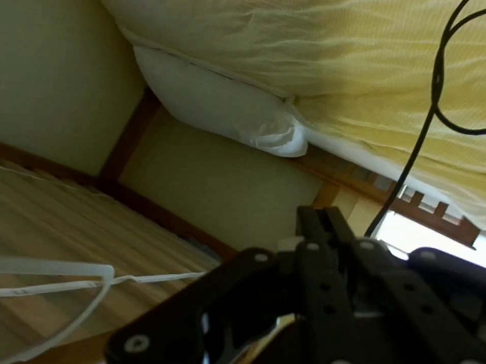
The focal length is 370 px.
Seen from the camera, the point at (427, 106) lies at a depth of 73 centimetres.
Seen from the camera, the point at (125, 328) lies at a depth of 9 centimetres.
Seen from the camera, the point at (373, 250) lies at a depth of 12 centimetres.
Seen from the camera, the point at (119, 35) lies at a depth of 137 centimetres.
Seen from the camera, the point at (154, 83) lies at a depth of 139 centimetres.
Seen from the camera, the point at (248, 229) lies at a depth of 152 centimetres.
